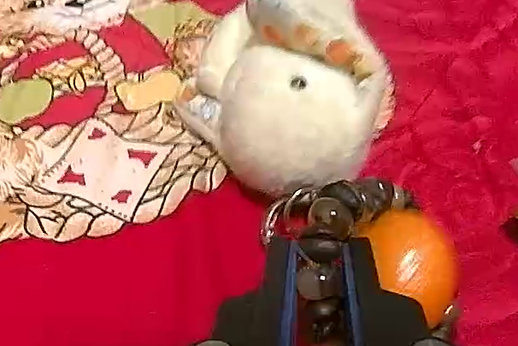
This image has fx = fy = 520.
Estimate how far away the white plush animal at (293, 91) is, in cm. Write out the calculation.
Actual size ≈ 6.7 cm
Edge pixels: (224, 161), (359, 25)
Size in the image = √((359 - 224)² + (161 - 25)²) = 192 px
Depth = focal length × actual size / size in the image = 520 × 6.7 / 192 = 18.1 cm
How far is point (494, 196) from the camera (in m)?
0.201
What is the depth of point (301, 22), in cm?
17.6
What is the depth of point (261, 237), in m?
0.173
